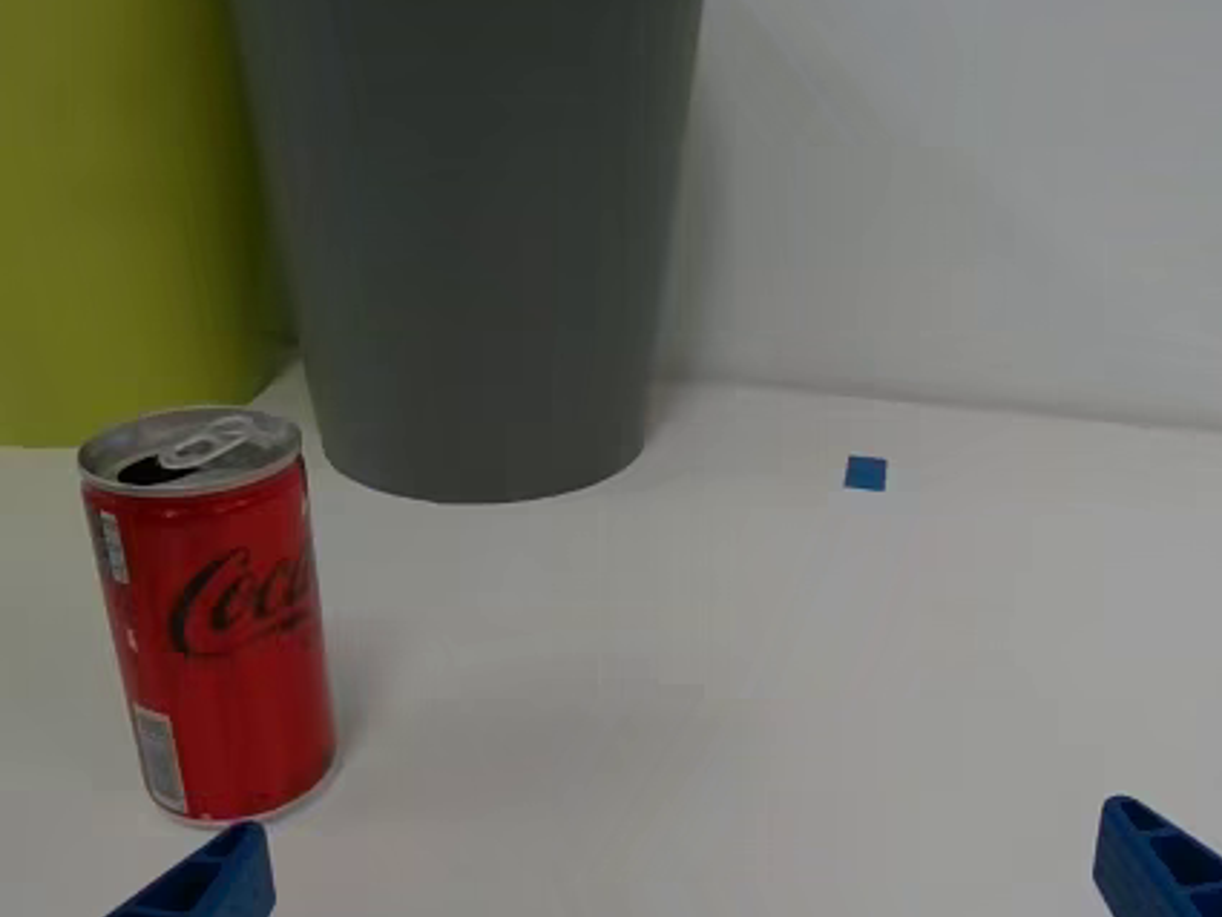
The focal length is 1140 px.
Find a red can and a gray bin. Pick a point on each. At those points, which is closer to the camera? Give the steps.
Red can: pixel (202, 550), depth: about 26.5 cm
Gray bin: pixel (472, 191), depth: about 42.2 cm
Compare the depths: 26.5 < 42.2
Closer to the camera: red can
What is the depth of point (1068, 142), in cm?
56.5
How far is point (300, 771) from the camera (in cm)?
31.1
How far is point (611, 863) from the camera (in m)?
0.30
